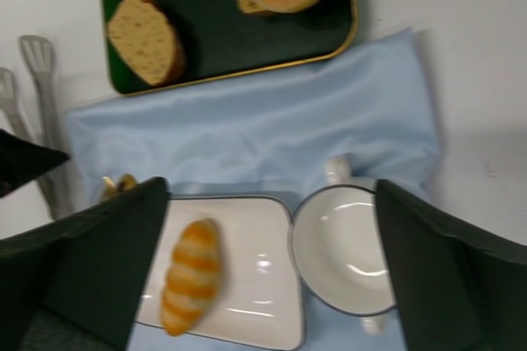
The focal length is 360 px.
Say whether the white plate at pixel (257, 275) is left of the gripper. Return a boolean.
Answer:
True
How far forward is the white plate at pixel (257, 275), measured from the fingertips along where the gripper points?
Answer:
Roughly 4.7 cm
